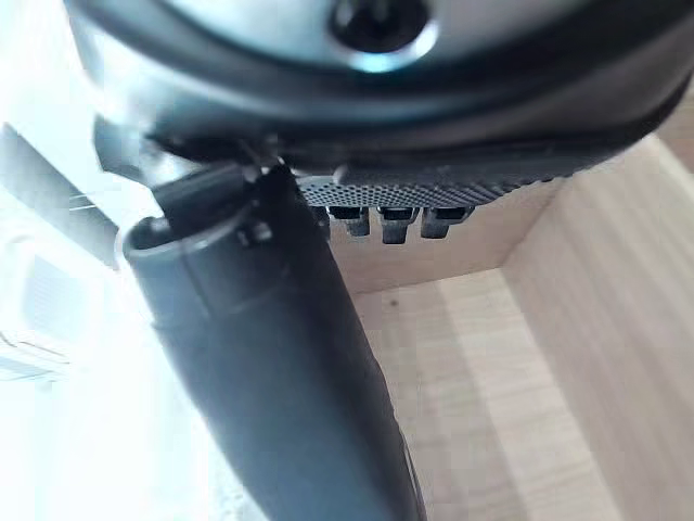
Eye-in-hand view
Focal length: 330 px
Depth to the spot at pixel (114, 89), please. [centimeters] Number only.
4.4

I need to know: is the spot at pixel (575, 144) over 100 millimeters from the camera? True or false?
false

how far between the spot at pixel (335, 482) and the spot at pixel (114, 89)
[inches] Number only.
2.9

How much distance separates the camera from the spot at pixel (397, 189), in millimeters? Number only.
81

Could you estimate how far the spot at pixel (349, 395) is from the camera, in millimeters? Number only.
62

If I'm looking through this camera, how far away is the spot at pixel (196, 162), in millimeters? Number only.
49

